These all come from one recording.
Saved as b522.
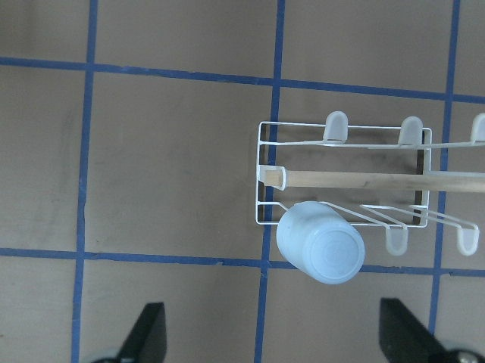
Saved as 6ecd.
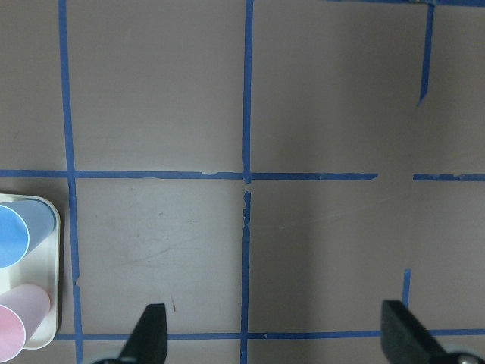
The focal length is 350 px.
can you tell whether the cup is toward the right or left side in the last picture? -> left
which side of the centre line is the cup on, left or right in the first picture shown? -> right
